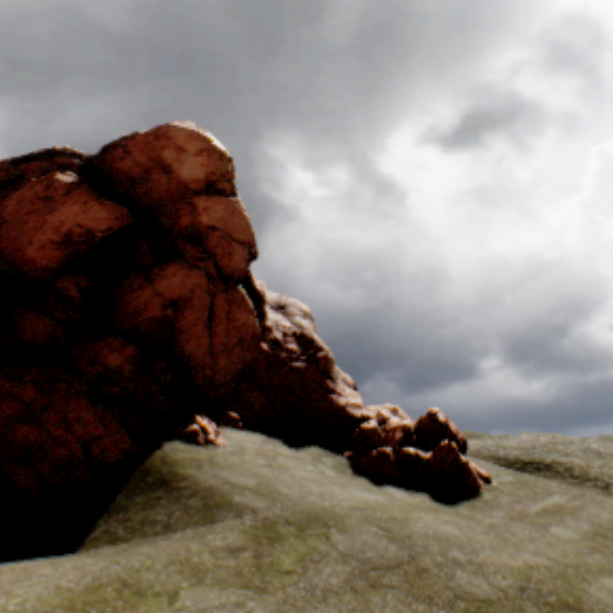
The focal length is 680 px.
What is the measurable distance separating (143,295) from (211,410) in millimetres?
3196

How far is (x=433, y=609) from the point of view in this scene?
10.3m

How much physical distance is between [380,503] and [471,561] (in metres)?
2.58

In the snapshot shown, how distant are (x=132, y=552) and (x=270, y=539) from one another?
1.96 metres

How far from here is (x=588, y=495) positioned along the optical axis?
16.8 metres

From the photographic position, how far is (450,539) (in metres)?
12.5

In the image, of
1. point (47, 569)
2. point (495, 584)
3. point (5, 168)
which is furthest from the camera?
point (5, 168)

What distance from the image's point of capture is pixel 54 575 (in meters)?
9.95

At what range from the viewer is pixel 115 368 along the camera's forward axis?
1587 cm

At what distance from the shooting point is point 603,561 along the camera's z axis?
13125mm

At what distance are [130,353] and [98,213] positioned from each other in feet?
12.0

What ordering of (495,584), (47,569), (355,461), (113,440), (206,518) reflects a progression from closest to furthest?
(47,569) → (495,584) → (206,518) → (113,440) → (355,461)

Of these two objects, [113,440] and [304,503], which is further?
[113,440]

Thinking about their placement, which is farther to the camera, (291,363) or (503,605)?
(291,363)

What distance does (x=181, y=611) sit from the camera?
935 cm

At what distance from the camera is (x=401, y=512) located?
13722 mm

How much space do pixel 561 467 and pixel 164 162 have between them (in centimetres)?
2937

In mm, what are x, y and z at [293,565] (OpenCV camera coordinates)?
(-60, 3575, 10927)

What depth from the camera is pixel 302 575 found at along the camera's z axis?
10.7 metres

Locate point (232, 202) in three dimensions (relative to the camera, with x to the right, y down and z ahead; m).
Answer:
(-1.93, -2.95, 18.79)

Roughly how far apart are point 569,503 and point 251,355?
8.68 m

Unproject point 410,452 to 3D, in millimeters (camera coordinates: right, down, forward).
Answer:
(2573, 3280, 16833)
